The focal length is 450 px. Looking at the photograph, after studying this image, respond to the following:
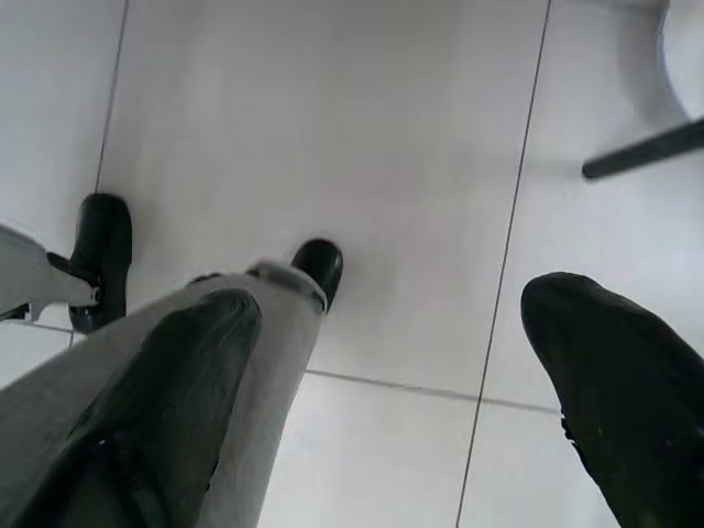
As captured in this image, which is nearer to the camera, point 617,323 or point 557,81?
point 617,323

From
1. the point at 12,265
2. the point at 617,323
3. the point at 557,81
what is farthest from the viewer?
the point at 557,81

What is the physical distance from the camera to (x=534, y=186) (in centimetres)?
57.8

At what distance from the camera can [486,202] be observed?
1.903 ft

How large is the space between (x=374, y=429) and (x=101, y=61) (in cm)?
61.1

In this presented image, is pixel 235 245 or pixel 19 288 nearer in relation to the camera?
pixel 19 288

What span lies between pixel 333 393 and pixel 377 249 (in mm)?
206

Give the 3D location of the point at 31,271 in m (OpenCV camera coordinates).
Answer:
(-0.320, 0.012, 0.443)

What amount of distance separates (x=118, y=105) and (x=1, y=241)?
0.27 metres

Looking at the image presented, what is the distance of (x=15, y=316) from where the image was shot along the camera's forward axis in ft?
1.43

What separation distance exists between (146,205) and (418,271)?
367 millimetres

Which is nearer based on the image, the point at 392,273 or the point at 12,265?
the point at 12,265

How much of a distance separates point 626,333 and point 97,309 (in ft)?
2.05

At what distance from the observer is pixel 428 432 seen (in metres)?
0.60

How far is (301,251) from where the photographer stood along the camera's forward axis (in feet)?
1.90

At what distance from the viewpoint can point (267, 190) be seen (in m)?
0.59

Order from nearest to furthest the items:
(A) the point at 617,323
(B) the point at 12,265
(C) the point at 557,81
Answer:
(A) the point at 617,323 < (B) the point at 12,265 < (C) the point at 557,81

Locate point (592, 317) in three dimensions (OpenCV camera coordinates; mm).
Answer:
(43, 10, 79)

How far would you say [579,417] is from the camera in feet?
0.27

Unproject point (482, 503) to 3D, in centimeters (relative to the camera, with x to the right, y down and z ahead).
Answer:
(17.7, 33.3, 60.4)

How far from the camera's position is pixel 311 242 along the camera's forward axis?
0.58 meters

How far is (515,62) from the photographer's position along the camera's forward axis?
1.901 ft

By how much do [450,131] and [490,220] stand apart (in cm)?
12.7
